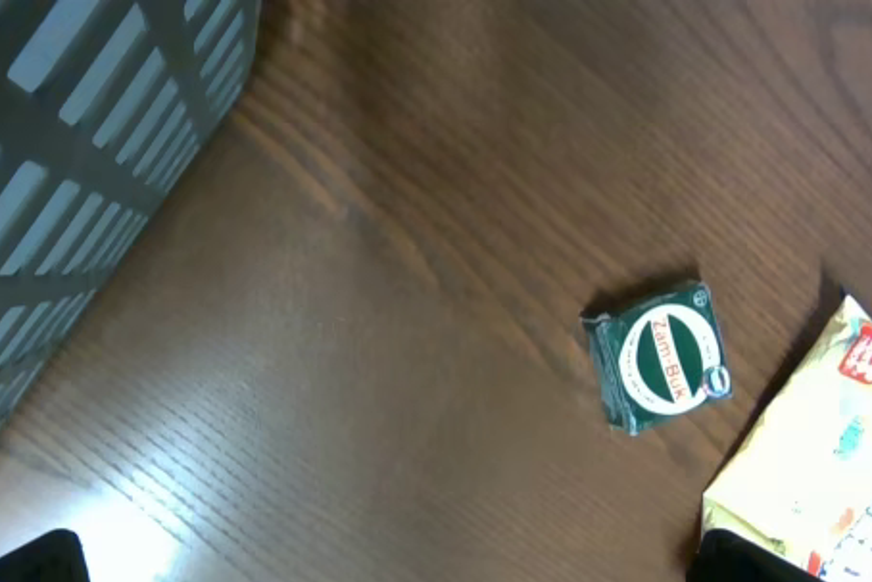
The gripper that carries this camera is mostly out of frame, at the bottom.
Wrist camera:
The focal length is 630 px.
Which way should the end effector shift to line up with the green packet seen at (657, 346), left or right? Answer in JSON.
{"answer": "right"}

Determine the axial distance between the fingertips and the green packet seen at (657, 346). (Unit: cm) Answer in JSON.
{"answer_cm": 21.2}

